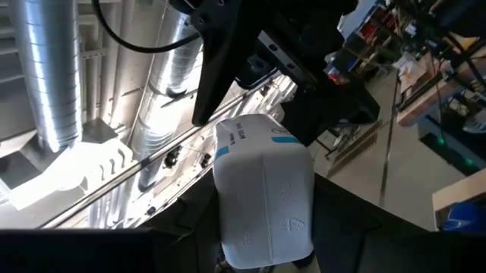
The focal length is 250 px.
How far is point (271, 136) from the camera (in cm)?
9.4
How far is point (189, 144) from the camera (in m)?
4.52
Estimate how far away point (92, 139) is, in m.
2.50
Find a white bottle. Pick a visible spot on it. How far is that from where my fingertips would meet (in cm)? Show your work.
Where the fingertips would meet: pixel (267, 181), depth ≈ 11.0 cm
White bottle: pixel (263, 170), depth ≈ 8.3 cm
Ahead = object depth - fingertip depth = 8.3 - 11.0 = -2.7 cm
Right of the fingertips ≈ -0.4 cm
Down from the fingertips ≈ -0.8 cm
Straight-line distance = √(ahead² + right² + down²) = √((-2.7)² + (-0.4)² + (-0.8)²) = 2.8 cm
